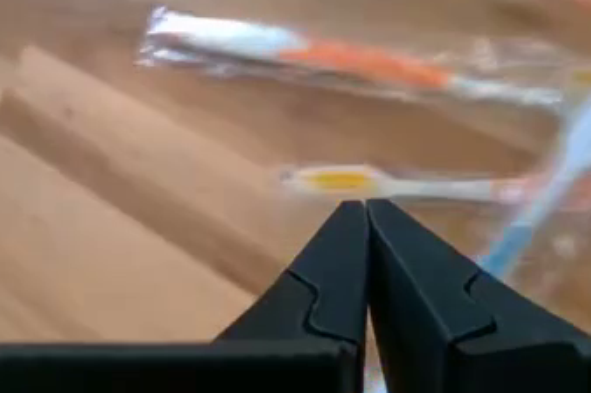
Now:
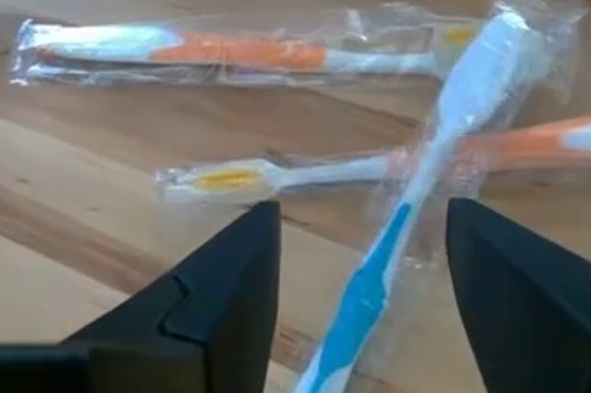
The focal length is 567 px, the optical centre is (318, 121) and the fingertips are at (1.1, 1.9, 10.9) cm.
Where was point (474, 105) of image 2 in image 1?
out of view
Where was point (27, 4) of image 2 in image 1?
out of view
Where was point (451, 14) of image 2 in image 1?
[581, 57]
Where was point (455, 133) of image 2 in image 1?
[577, 169]
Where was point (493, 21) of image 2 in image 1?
out of view
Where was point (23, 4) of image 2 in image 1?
out of view
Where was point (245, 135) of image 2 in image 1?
[356, 141]
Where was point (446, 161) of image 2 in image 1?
[564, 194]
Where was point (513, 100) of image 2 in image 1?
out of view
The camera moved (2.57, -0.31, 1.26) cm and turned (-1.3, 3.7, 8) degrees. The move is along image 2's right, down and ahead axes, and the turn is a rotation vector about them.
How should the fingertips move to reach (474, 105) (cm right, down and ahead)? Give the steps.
Match in image 1: out of view, so can't triangulate
Depth ≈ 13.7 cm
Right of the camera = (x - centre x) * depth / focal length = (474 - 318) * 13.7 / 567 = 3.8 cm
Down from the camera = (y - centre y) * depth / focal length = (105 - 121) * 13.7 / 567 = -0.4 cm
From the fingertips = (right, down, depth) - fingertips = (3.8, -0.4, 13.7) - (1.1, 1.9, 10.9) = (2.7, -2.3, 2.8) cm
Between the fingers? no
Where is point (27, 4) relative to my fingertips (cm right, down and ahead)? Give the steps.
Match in image 1: out of view, so can't triangulate
Depth ≈ 21.8 cm
Right of the camera = (x - centre x) * depth / focal length = (27 - 318) * 21.8 / 567 = -11.2 cm
Down from the camera = (y - centre y) * depth / focal length = (4 - 121) * 21.8 / 567 = -4.5 cm
From the fingertips = (right, down, depth) - fingertips = (-11.2, -4.5, 21.8) - (1.1, 1.9, 10.9) = (-12.3, -6.4, 10.9) cm
Between the fingers? no
